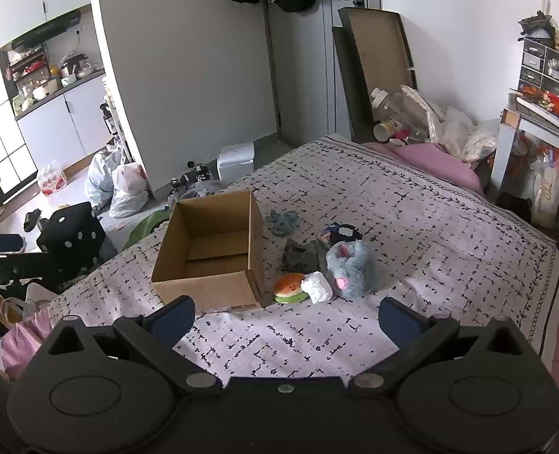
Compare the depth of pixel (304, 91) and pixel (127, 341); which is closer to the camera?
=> pixel (127, 341)
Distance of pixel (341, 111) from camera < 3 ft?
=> no
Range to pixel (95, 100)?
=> 6.3 ft
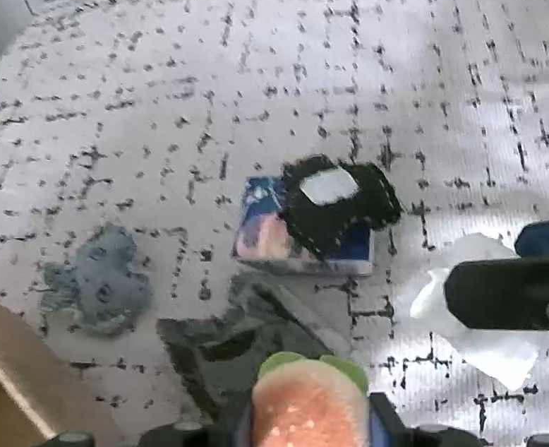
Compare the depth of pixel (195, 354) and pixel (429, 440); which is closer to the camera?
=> pixel (429, 440)
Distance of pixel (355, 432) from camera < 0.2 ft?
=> no
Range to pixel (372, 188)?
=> 0.8 ft
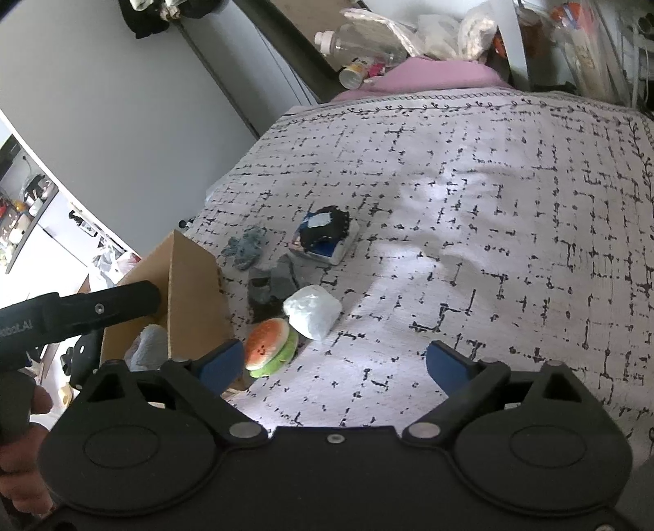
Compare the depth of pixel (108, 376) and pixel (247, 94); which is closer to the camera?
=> pixel (108, 376)
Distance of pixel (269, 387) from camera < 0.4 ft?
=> no
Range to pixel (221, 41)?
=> 3.5 ft
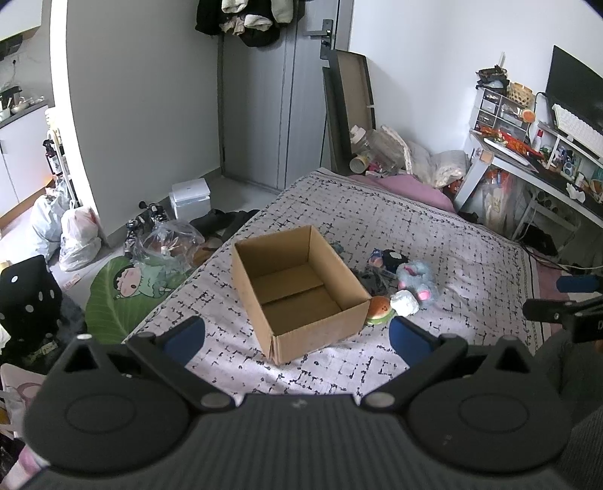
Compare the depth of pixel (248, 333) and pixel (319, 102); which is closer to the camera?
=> pixel (248, 333)
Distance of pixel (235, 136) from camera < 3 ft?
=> no
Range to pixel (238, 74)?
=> 4.4 ft
